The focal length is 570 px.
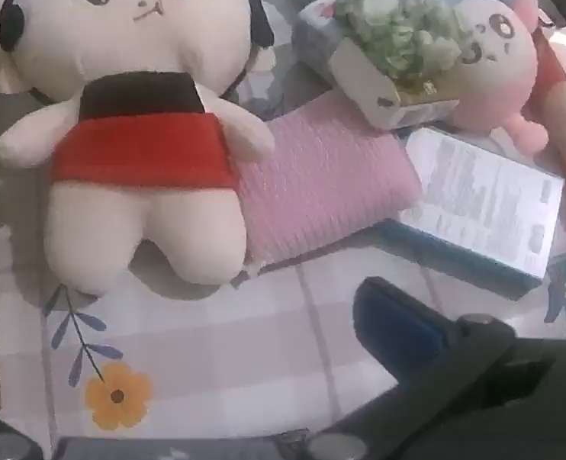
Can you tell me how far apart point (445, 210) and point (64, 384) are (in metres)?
0.237

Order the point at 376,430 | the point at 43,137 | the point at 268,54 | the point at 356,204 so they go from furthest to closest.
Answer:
1. the point at 268,54
2. the point at 356,204
3. the point at 43,137
4. the point at 376,430

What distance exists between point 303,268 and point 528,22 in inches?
9.65

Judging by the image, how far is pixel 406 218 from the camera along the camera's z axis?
33.0cm

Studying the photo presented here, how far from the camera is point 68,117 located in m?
0.274

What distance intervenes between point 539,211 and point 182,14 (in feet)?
0.799

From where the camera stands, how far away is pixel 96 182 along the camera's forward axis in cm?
27.2

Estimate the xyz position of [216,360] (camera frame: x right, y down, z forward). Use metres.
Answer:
(-0.034, 0.070, 0.298)

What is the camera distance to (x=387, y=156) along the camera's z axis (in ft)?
1.033

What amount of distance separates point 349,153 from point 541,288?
0.514 ft

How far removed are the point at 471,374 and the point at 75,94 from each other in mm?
258

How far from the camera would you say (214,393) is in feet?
0.952

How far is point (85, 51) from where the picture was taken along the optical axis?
0.271 meters

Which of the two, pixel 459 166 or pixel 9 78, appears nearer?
pixel 9 78

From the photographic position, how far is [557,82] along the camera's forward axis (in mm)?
384

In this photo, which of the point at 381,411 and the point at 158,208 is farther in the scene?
the point at 158,208

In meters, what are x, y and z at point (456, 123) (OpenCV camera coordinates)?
(0.121, -0.069, 0.376)

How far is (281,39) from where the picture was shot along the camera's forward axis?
42.2cm

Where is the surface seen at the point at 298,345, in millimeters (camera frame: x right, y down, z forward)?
(10, 63, 307)

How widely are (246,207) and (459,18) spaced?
166mm

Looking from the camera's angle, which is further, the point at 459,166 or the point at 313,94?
the point at 313,94

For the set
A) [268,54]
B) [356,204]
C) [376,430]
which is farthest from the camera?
[268,54]

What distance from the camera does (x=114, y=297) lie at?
30.6cm
